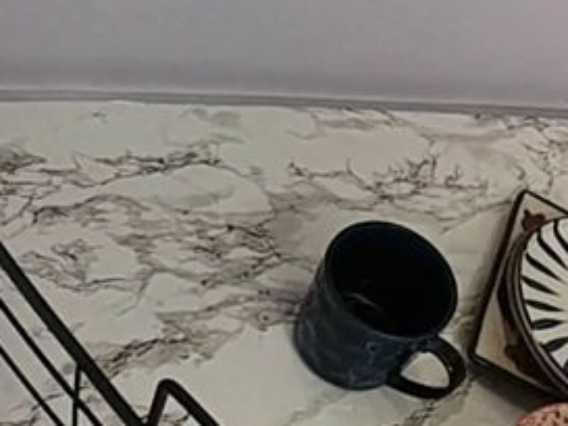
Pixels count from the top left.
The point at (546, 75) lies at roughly 74.1 centimeters from the camera.
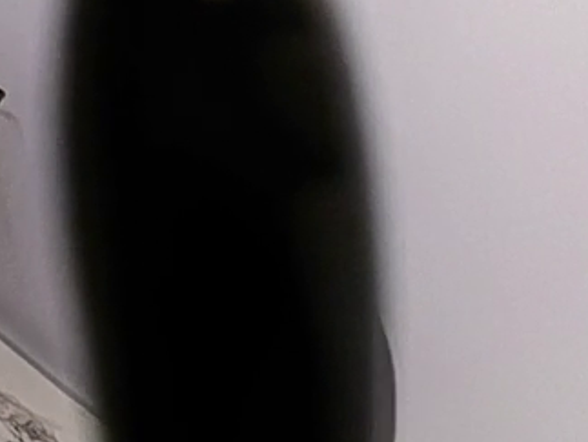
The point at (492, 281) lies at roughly 49.0 centimeters from the camera.
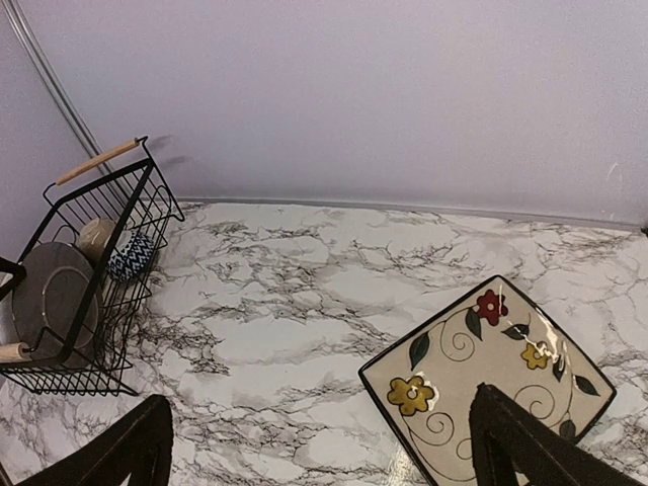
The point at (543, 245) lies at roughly 41.7 centimeters from the camera.
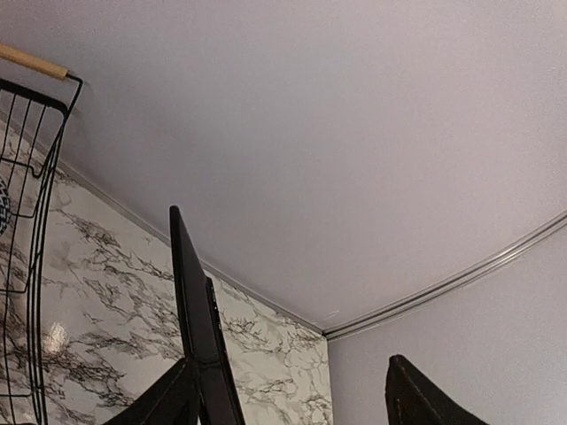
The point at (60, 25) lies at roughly 28.7 centimeters from the camera.
